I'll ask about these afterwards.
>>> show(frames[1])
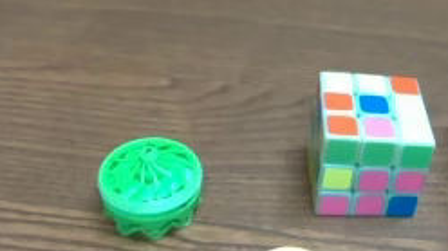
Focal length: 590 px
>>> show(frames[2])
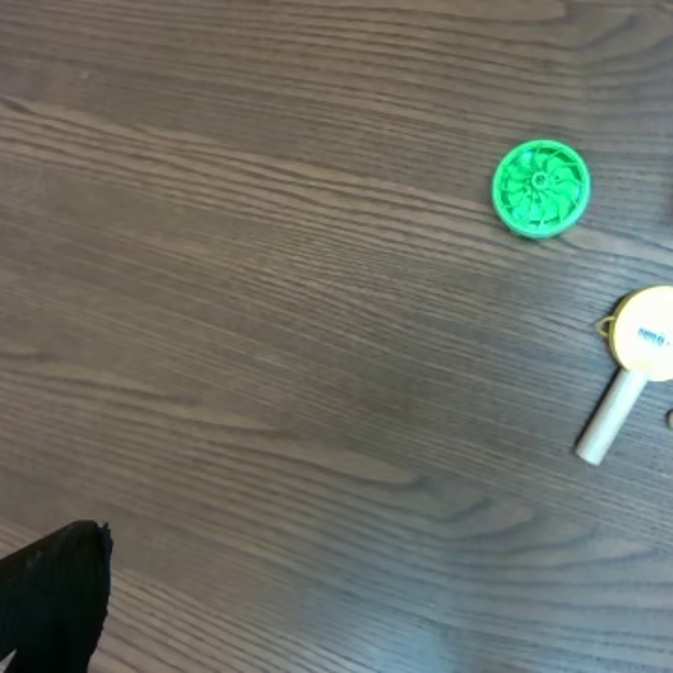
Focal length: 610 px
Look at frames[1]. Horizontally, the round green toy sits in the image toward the left.
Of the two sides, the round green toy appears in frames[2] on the right.
